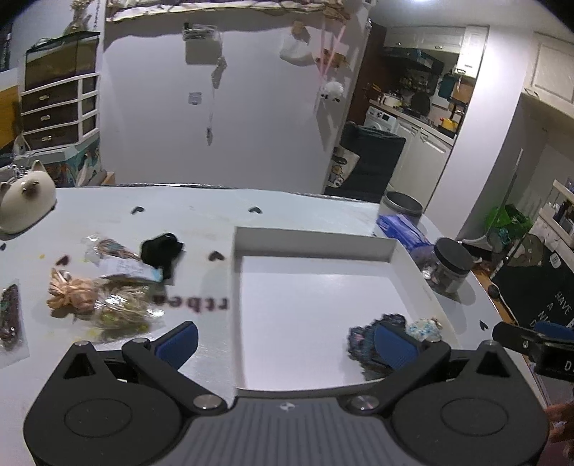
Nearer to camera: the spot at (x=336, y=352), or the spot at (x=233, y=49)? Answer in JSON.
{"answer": "spot at (x=336, y=352)"}

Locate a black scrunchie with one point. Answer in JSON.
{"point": [161, 248]}

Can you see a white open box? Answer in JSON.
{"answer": true}

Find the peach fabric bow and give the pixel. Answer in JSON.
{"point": [70, 295]}

